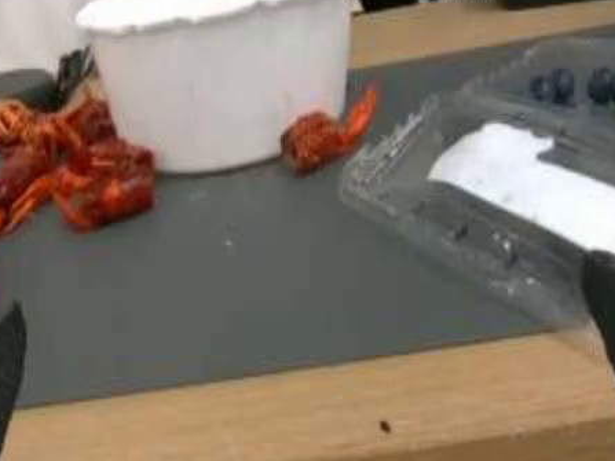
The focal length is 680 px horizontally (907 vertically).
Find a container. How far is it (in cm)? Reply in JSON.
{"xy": [218, 52], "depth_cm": 44.6}
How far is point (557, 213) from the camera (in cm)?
31.4
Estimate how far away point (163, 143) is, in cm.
48.6
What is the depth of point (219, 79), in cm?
45.4
